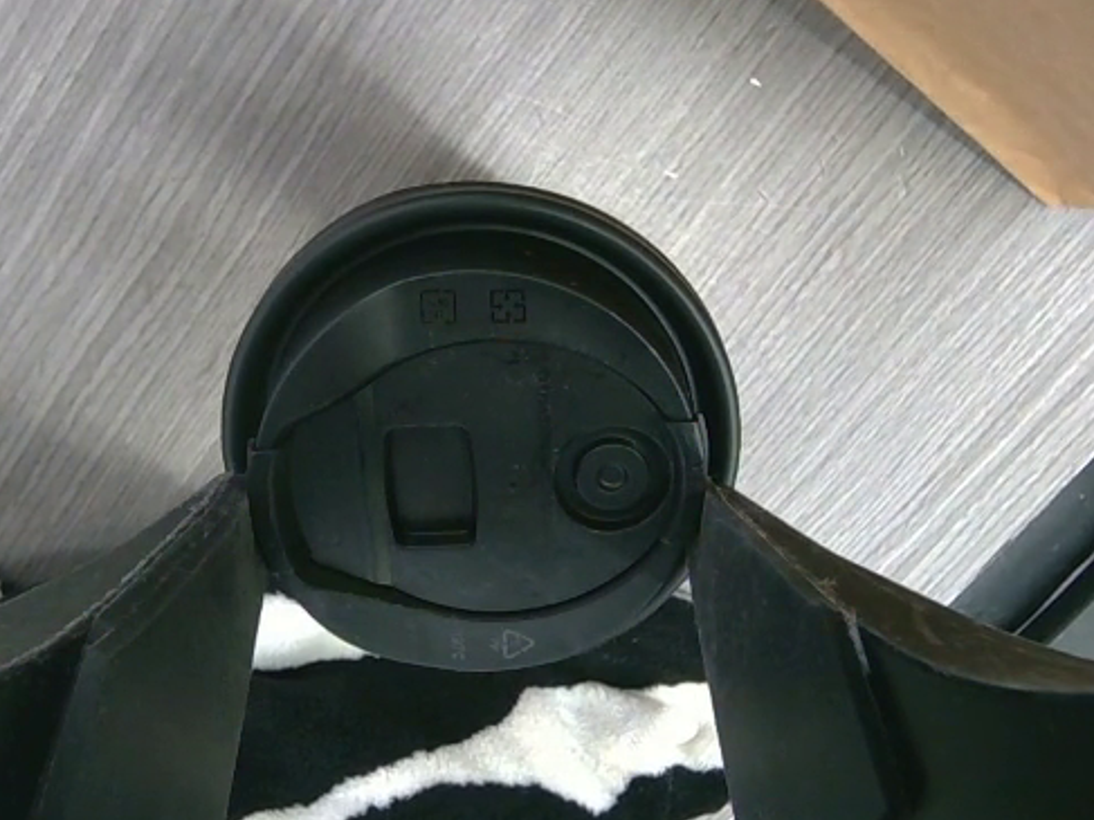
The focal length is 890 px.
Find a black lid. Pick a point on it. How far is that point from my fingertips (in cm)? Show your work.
Where the fingertips would meet: at (478, 497), depth ≈ 14.9 cm
Black lid: at (479, 412), depth ≈ 13.5 cm
Forward = object depth − fingertip depth = 13.5 − 14.9 = -1.4 cm
Right of the fingertips ≈ 0.0 cm
Down from the fingertips ≈ -1.5 cm
Straight-line distance = √(forward² + right² + down²) = √((-1.4)² + 0.0² + (-1.5)²) = 2.1 cm
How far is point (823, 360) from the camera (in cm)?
27.7
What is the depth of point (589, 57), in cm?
24.7
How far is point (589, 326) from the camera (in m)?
0.131
